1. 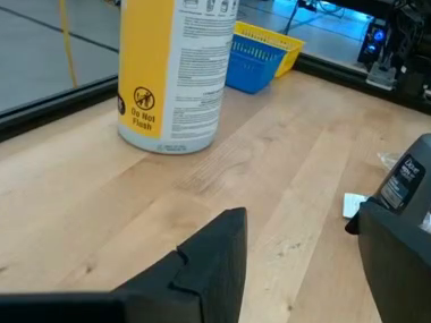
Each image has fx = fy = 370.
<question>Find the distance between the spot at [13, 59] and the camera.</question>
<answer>108.1 inches.</answer>
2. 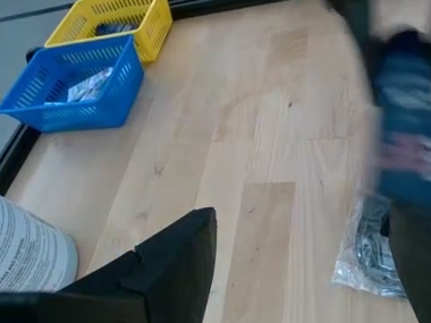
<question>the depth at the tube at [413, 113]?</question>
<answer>6.5 inches.</answer>
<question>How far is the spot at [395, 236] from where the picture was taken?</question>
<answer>3.8 inches.</answer>
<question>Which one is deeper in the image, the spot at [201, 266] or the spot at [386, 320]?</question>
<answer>The spot at [386, 320].</answer>
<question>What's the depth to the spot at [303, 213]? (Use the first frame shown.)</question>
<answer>13.6 inches.</answer>
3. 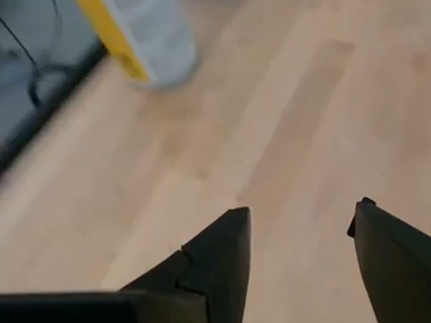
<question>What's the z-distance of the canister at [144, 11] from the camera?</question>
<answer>16.5 inches.</answer>
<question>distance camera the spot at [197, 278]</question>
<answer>2.6 inches.</answer>
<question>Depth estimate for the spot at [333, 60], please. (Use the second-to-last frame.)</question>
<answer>15.5 inches.</answer>
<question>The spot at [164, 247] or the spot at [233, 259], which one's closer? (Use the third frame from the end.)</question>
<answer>The spot at [233, 259].</answer>
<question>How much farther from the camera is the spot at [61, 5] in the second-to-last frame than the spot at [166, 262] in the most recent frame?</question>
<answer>117.9 inches.</answer>
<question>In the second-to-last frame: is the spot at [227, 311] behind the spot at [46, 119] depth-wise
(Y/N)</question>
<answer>N.</answer>
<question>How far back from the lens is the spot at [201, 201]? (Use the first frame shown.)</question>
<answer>13.5 inches.</answer>
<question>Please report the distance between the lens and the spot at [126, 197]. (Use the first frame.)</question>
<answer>13.1 inches.</answer>
